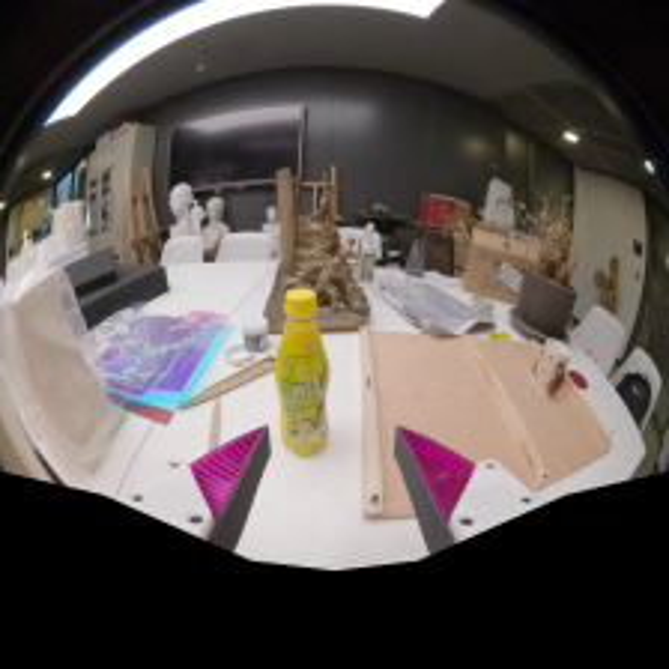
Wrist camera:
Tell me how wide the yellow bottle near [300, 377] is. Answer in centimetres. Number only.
5.3

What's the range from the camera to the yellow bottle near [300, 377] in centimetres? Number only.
26.4

